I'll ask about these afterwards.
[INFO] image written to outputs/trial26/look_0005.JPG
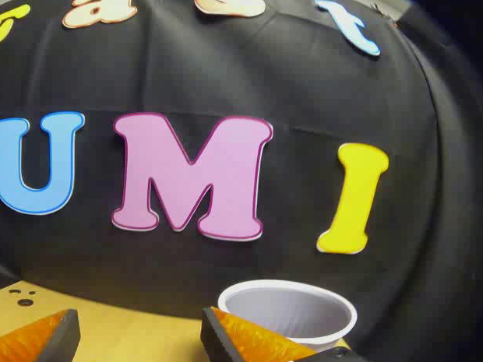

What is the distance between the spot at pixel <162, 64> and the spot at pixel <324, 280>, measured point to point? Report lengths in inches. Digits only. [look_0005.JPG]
32.1
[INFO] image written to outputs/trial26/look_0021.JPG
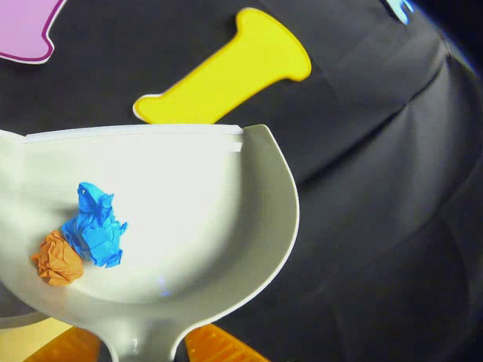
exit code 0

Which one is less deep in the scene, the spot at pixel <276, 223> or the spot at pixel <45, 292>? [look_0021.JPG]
spot at pixel <45, 292>
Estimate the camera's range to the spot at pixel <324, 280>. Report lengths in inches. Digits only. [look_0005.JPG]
27.2
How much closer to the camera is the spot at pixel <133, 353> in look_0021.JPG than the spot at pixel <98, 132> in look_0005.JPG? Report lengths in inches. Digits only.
18.8
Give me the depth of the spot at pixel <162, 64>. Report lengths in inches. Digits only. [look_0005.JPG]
21.9
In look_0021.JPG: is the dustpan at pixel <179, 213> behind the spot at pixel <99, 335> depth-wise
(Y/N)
Y
